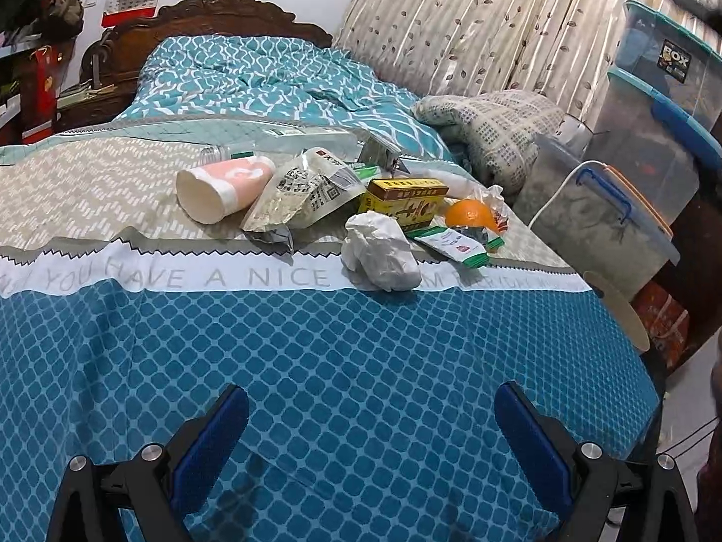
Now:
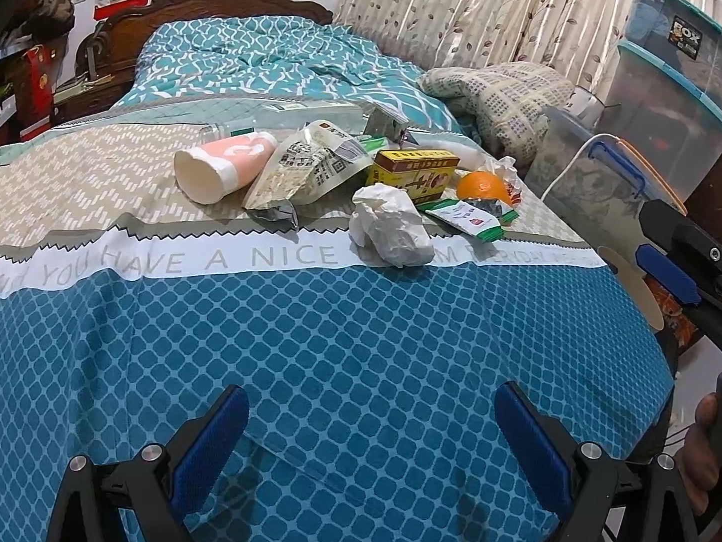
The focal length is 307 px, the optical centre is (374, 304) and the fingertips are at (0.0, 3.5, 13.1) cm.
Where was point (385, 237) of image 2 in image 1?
[375, 262]
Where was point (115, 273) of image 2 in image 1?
[118, 284]
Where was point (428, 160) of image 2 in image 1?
[418, 189]
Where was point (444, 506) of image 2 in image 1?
[429, 514]
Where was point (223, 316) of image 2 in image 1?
[221, 330]
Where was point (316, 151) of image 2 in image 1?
[312, 178]
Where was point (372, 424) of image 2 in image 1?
[359, 436]
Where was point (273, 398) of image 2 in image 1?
[267, 409]
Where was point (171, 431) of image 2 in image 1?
[169, 434]
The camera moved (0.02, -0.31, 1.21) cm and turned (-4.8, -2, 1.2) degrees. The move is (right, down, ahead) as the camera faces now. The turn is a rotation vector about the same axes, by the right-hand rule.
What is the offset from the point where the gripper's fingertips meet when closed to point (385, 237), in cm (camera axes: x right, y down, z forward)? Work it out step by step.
In image 1: (375, 262)
Lens distortion: small
Corrected for the turn = (375, 262) rotated by (4.8, 2, -1.2) degrees = (385, 235)
Parallax in y = 235 - 237 = -2 px, too small to triangulate
Estimated depth ≈ 20.7 cm
Right of the camera = (x - centre x) × depth / focal length = (385 - 374) × 20.7 / 307 = 0.7 cm
Down from the camera = (y - centre y) × depth / focal length = (237 - 304) × 20.7 / 307 = -4.5 cm
Offset = (right, down, depth) - fingertips = (0.7, -4.5, 20.7) - (0.0, 3.5, 13.1) = (0.7, -8.0, 7.6) cm
Would closing now pinch that exact spot? no
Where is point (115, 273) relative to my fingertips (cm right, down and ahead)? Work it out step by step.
In image 1: (118, 284)
Lens distortion: too large to triangulate
Estimated depth ≈ 14.4 cm
Right of the camera ≈ -16.6 cm
Down from the camera ≈ -2.0 cm
Offset = (right, down, depth) - fingertips = (-16.6, -2.0, 14.4) - (0.0, 3.5, 13.1) = (-16.6, -5.5, 1.3) cm
Would closing now pinch that exact spot? no
